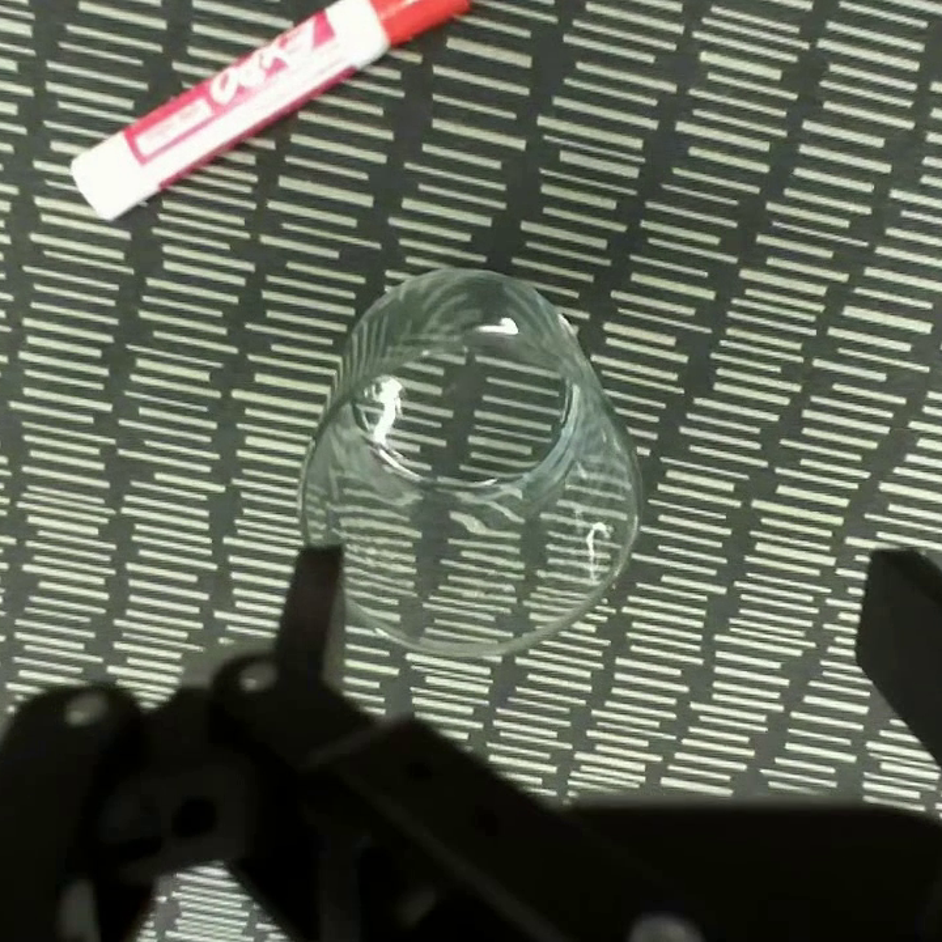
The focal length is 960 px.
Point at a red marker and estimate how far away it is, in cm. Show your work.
Position in the image: (334, 43)
Edge pixels: (250, 54), (284, 112)
Apparent span = sqrt((284 - 250)^2 + (112 - 54)^2) = 67 px
Actual span: about 1.7 cm
Depth = focal length * actual span / apparent span = 960 * 1.7 / 67 = 24.4 cm
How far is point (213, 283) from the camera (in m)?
0.29
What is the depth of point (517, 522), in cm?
31.9
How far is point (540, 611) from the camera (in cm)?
33.2
